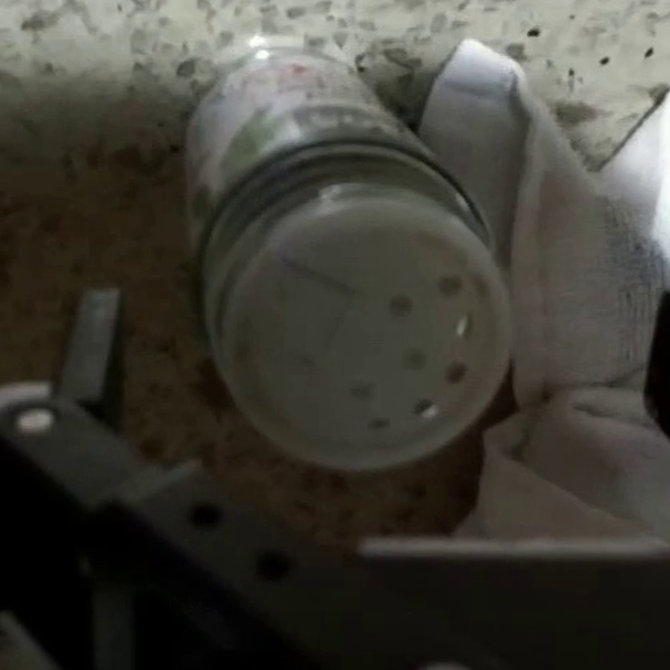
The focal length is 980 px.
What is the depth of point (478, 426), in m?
0.260
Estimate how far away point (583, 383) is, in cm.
23.8
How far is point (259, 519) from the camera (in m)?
0.091
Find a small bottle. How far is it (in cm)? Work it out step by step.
Pixel: (355, 312)
Edges: (217, 365), (435, 163)
Size in the image = √((435 − 217)² + (365 − 163)²) = 297 px
Physical size ≈ 4.2 cm
Depth = focal length × physical size / size in the image = 980 × 4.2 / 297 = 13.9 cm
